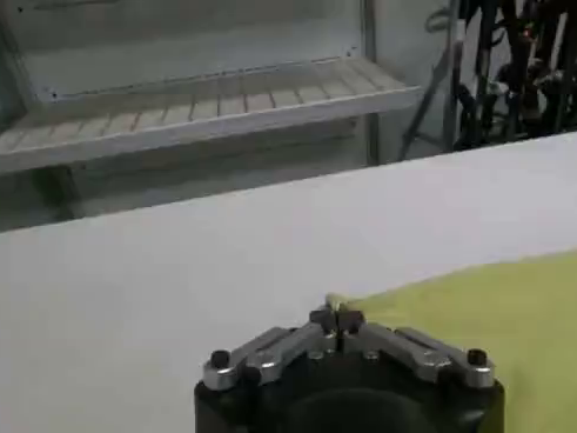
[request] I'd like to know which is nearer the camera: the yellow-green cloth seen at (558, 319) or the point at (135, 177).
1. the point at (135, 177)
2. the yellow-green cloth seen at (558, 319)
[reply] 2
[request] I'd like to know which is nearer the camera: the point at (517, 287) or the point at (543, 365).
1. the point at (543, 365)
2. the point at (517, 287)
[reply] 1
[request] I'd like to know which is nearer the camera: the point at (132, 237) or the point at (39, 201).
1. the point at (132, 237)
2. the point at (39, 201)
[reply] 1
